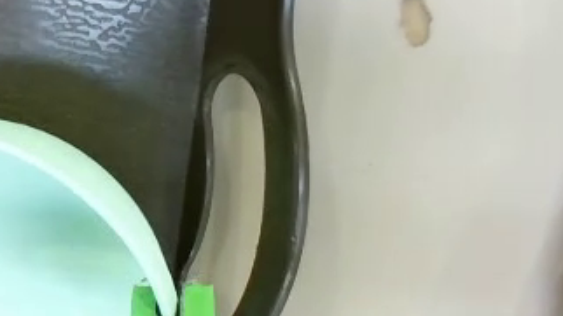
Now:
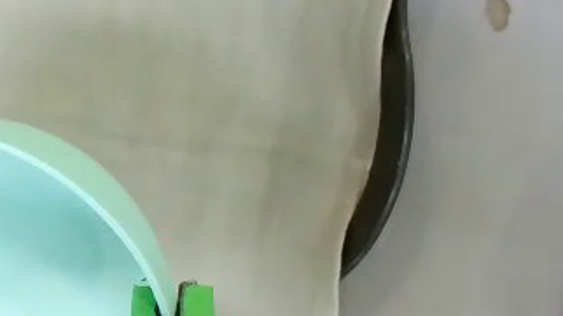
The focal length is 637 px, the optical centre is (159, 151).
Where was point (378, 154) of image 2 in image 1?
[267, 222]
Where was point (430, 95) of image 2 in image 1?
[334, 131]
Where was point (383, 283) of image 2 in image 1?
out of view
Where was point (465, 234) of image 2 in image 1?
[389, 291]
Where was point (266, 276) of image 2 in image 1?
out of view
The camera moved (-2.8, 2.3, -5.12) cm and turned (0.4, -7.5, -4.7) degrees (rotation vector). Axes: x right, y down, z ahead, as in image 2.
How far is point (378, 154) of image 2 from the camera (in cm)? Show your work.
Same point in image 1: (267, 222)
Lens distortion: too large to triangulate
Depth: about 21.8 cm
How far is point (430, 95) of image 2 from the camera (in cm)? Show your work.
Same point in image 1: (334, 131)
Lens distortion: too large to triangulate
Depth: about 23.7 cm
